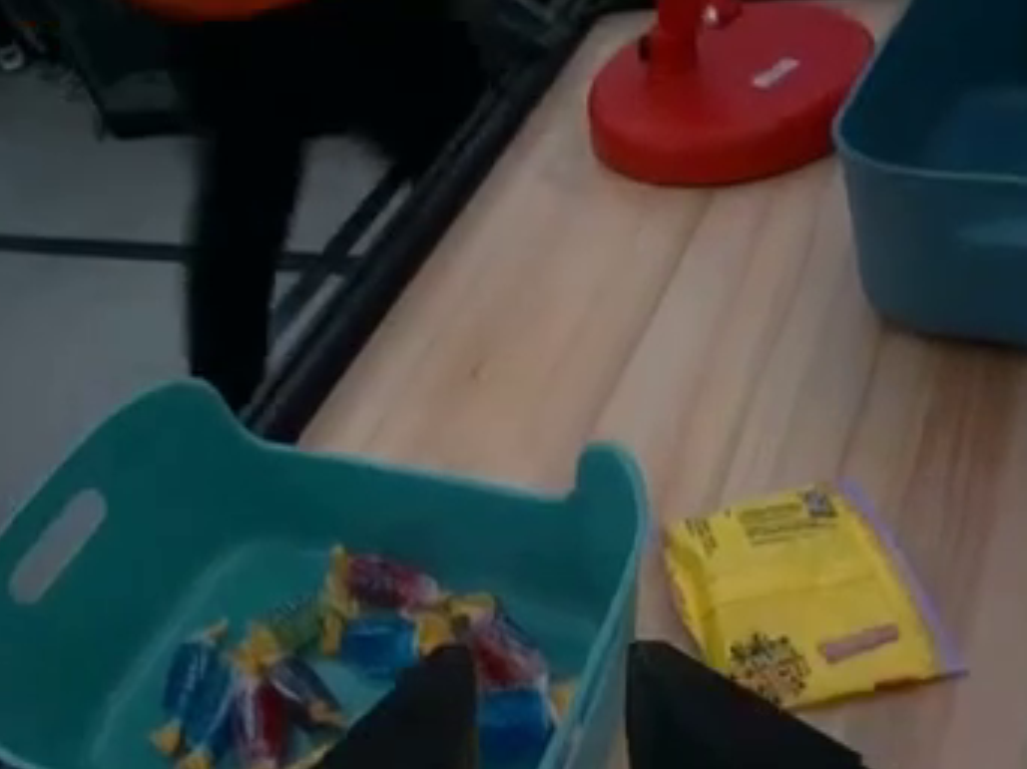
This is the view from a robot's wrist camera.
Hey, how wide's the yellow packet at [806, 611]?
7.1 centimeters
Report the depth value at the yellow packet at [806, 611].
30.0 centimeters
